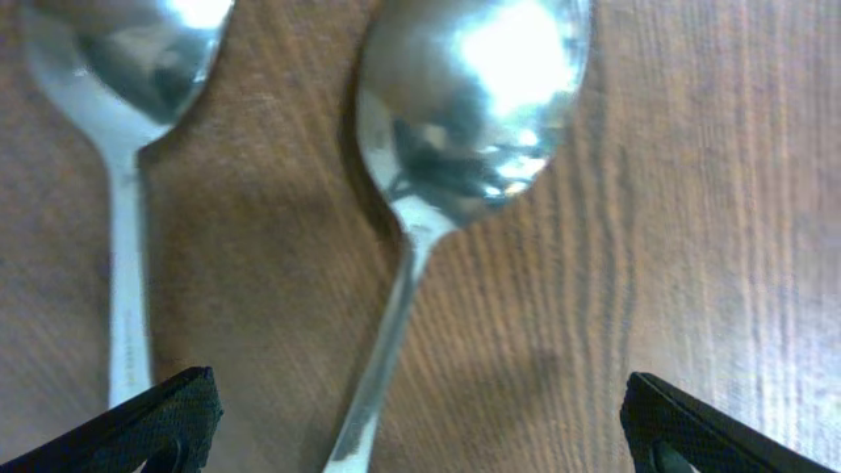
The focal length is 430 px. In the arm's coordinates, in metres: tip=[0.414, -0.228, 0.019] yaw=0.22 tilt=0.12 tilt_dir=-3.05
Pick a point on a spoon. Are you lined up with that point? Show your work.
Spoon: pixel (475, 91)
Where the gripper would land: (427, 323)
Error right in the image ≈ 0.010 m
Error up in the image ≈ 0.062 m
Image right, in the arm's axes = (cos(yaw), sin(yaw)) = (cos(0.22), sin(0.22)) = (0.976, 0.218)
Image up, in the arm's axes = (-sin(yaw), cos(yaw)) = (-0.218, 0.976)
Move = error right * image right + error up * image up = 0.010 * (0.976, 0.218) + 0.062 * (-0.218, 0.976) = (-0.004, 0.063) m
Target = tip + move = (0.414, -0.228) + (-0.004, 0.063) = (0.410, -0.165) m
Length of the move = sqrt((-0.004)^2 + 0.063^2) = 0.063 m
Lined up (within 0.02 m)? 0.063 >= 0.02, so no
